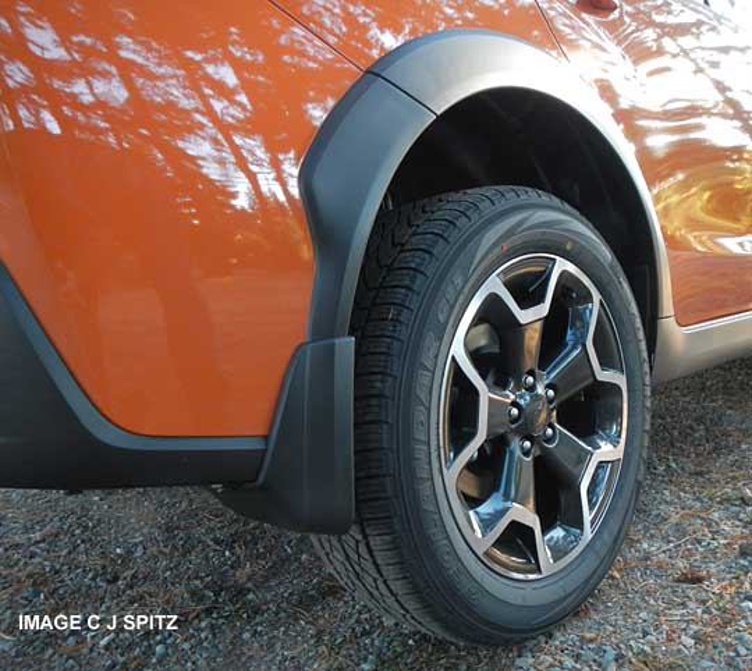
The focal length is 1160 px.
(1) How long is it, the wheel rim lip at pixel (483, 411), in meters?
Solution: I'd guess 0.462 m.
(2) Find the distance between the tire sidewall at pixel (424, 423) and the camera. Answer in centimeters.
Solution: I'd say 155.2 cm.
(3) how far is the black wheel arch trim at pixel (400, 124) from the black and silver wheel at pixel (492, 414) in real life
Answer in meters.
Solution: approx 0.427 m
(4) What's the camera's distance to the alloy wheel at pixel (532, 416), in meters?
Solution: That's 1.706 m.
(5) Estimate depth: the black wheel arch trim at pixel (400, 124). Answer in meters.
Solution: About 1.531 m from the camera.
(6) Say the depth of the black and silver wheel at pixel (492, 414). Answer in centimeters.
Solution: It's roughly 164.3 cm from the lens.
